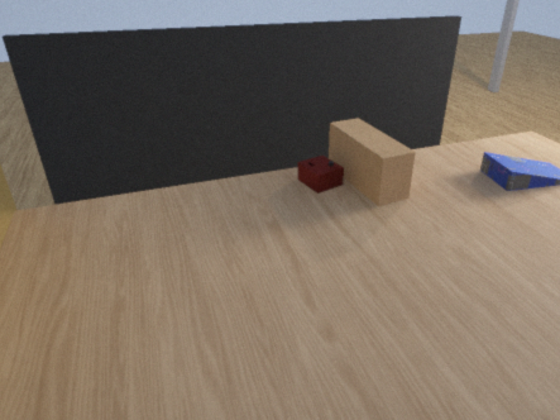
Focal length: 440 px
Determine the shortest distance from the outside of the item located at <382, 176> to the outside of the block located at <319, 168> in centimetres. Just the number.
1.5
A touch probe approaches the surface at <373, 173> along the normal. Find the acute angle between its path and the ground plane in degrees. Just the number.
0
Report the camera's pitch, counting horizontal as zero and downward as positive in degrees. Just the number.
32
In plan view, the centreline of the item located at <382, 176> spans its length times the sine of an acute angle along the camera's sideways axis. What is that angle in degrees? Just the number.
22
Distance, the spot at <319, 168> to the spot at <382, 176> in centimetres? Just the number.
11.9
